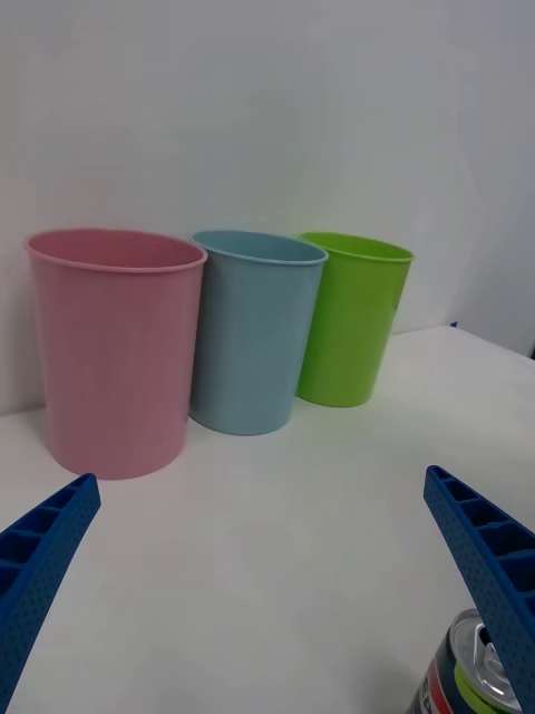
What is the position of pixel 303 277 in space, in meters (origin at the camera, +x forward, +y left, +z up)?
(0.476, -0.041, 0.089)

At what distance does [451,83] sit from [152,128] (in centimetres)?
51.7

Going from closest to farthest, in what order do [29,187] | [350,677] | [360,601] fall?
1. [350,677]
2. [360,601]
3. [29,187]

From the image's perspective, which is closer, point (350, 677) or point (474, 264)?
point (350, 677)

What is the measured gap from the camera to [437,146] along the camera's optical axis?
74.6cm

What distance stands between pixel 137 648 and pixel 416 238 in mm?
784

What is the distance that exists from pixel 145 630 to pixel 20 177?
41.8 cm

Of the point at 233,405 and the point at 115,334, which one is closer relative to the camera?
the point at 115,334

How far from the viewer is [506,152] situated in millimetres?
875

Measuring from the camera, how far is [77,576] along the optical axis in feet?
1.143

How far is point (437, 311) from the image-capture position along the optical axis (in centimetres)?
101.6

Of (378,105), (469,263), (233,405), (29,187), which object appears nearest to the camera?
(29,187)

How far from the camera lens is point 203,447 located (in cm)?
52.0

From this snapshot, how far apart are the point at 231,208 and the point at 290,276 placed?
0.170 meters

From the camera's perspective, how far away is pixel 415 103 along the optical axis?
672 millimetres

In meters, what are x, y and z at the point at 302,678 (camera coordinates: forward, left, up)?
(0.299, -0.025, -0.220)

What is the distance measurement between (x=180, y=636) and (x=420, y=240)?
77.6 centimetres

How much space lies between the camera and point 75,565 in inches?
14.10

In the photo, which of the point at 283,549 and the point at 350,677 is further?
the point at 283,549

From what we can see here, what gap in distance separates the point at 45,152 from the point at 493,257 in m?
0.985

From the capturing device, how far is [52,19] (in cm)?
38.5

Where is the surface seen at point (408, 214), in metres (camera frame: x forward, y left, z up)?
(0.786, -0.257, 0.260)

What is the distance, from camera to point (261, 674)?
298 mm
